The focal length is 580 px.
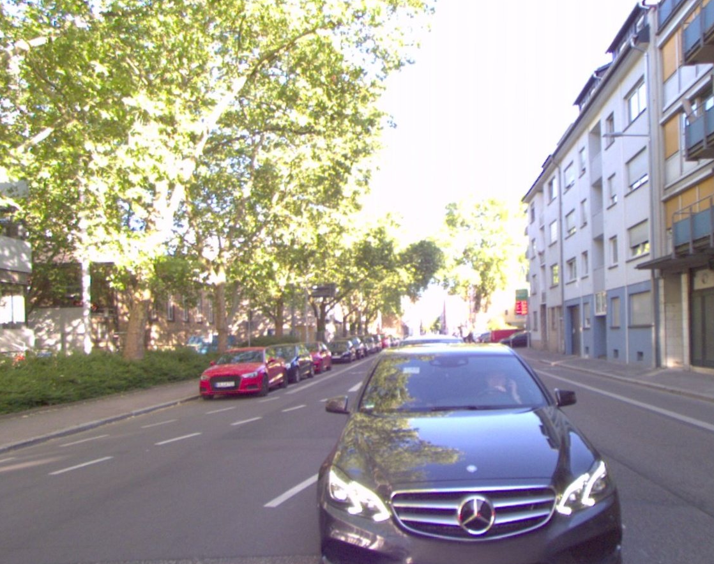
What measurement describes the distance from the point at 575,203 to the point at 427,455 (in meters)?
32.0

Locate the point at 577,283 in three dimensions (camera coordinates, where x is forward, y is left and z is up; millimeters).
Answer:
(32201, -12818, -98)

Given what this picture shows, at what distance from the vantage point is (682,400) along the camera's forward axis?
13.3 metres

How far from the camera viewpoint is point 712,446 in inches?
307

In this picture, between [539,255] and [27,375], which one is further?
[539,255]

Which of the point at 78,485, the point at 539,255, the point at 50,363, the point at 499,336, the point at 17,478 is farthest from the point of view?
the point at 499,336

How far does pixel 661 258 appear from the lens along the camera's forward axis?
2022cm

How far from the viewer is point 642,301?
22.3 m

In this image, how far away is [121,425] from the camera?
13064 millimetres

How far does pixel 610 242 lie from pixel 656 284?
601cm

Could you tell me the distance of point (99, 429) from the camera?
12.2m

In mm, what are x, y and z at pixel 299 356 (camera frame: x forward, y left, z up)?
(22026, 2012, -2864)

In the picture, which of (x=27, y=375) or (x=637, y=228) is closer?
(x=27, y=375)

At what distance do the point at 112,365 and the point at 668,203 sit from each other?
63.7 ft

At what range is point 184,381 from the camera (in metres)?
21.8

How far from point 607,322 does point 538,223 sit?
18552 millimetres

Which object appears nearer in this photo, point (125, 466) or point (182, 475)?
point (182, 475)

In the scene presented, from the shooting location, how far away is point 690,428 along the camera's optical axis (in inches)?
364

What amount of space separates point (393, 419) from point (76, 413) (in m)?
11.5

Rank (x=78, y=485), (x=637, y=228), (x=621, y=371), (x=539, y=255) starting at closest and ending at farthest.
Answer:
(x=78, y=485) < (x=621, y=371) < (x=637, y=228) < (x=539, y=255)

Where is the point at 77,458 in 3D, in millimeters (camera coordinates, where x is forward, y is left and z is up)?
(9334, 4255, -2772)

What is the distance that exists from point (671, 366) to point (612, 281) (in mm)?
7096

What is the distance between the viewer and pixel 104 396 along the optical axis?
53.8 ft
